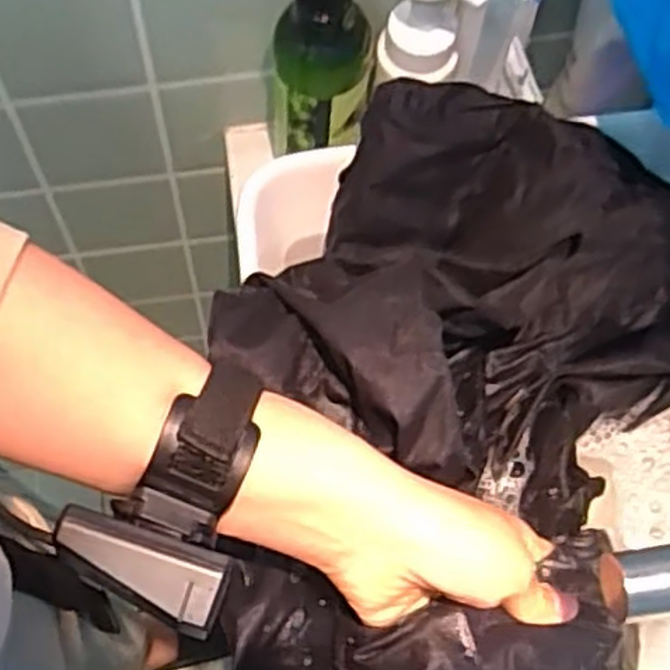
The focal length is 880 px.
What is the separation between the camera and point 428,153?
0.485 meters

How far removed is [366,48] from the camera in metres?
0.595

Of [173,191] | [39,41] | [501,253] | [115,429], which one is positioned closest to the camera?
[115,429]

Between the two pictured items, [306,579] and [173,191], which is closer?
[306,579]

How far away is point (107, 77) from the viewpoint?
637mm

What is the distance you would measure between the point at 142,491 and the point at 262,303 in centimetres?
14.6

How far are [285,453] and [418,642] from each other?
10.7cm

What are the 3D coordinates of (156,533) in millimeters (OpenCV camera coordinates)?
(-69, 76, 328)

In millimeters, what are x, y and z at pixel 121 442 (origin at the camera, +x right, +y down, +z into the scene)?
(-80, 40, 322)

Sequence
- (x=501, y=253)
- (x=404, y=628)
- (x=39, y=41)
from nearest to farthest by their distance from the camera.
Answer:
(x=404, y=628) → (x=501, y=253) → (x=39, y=41)

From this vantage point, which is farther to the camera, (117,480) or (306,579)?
(306,579)

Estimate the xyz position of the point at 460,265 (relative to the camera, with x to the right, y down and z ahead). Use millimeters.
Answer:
(62, -32, 474)

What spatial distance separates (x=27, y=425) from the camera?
314mm

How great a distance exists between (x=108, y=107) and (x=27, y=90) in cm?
5.6

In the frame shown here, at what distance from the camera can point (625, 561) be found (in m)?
0.327

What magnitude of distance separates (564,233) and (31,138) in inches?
15.76

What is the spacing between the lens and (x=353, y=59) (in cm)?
58.9

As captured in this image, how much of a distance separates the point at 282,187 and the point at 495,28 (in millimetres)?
182

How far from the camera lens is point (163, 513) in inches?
13.11

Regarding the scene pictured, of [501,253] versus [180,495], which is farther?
[501,253]

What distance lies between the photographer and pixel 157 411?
32.3 centimetres

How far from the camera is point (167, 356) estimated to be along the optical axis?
1.098 feet

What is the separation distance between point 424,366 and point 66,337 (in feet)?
0.552
